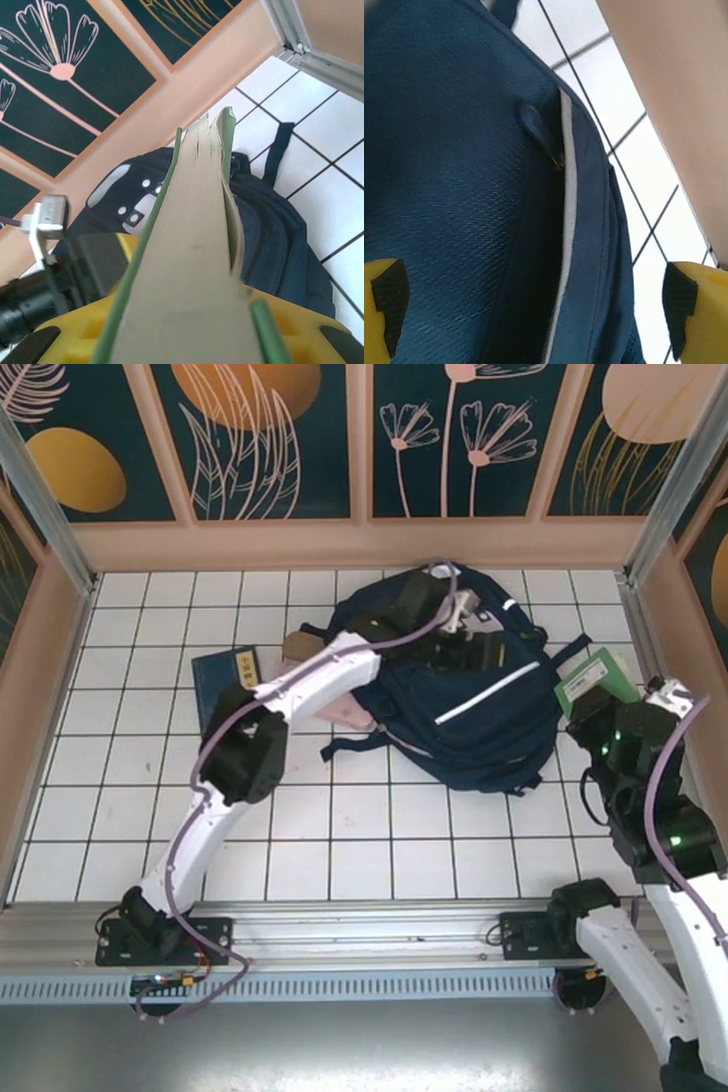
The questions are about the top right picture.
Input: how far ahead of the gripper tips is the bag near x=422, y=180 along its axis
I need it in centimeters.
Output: 4
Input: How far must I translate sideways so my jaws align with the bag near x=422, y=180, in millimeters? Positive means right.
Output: -40
